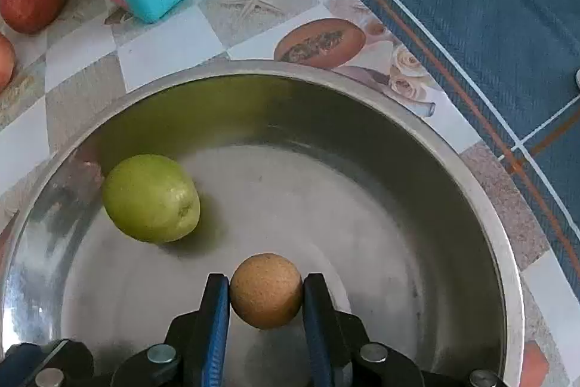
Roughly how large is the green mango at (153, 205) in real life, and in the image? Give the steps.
Real size ≈ 4.3 cm
Edges: (130, 157), (172, 243)
Apparent size = √((172 − 130)² + (243 − 157)²) = 96 px
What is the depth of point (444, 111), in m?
0.164
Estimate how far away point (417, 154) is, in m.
0.131
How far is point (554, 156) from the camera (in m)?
0.142
